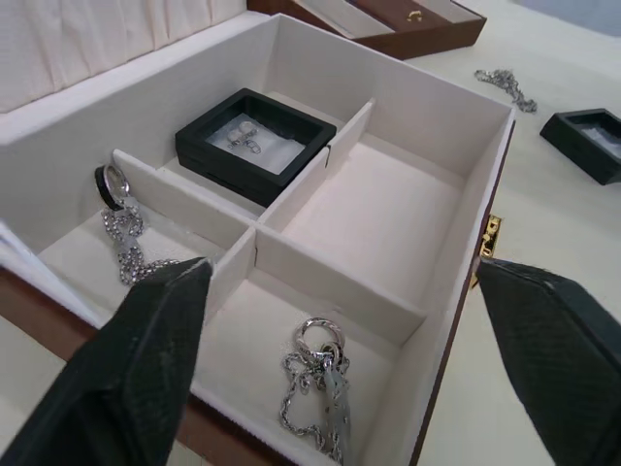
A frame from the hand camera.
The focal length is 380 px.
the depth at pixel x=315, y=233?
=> around 20.5 centimeters
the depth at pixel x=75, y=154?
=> around 16.2 centimeters
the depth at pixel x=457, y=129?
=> around 24.5 centimeters
